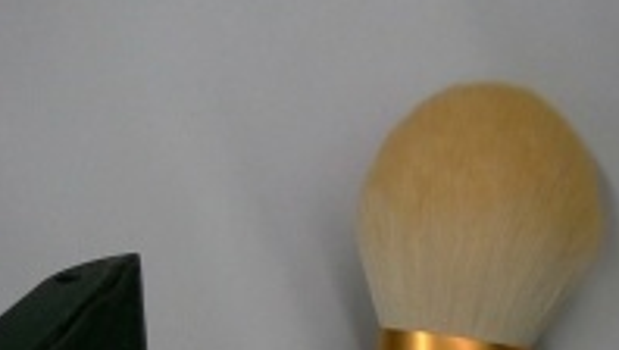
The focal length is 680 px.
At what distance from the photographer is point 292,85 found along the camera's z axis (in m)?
0.17

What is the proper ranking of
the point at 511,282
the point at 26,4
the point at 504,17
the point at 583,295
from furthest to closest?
the point at 26,4
the point at 504,17
the point at 583,295
the point at 511,282

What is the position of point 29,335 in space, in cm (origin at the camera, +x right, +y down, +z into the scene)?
(-3.0, 1.7, 7.3)

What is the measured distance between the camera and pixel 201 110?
170 mm

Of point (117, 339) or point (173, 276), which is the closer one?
point (117, 339)

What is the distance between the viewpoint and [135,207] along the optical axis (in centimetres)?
16.5

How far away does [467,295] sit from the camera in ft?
0.39

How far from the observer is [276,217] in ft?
0.52

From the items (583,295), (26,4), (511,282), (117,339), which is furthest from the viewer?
(26,4)

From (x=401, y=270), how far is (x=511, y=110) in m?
0.04

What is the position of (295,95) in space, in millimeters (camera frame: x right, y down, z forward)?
(-3, -19, 167)

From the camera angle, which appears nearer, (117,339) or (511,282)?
(117,339)

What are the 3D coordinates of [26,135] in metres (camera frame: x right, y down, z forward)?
(-0.070, -0.009, 0.176)

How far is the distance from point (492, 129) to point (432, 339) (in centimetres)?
4.0

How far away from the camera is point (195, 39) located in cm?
17.6

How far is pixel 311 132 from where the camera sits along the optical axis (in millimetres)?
163

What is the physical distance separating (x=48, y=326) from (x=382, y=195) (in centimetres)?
7.1

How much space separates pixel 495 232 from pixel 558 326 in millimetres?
38

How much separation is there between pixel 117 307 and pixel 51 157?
0.10m

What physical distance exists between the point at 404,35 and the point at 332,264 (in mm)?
58

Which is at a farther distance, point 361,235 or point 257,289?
point 257,289

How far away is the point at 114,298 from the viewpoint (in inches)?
3.40

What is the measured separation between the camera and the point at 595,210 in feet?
0.41
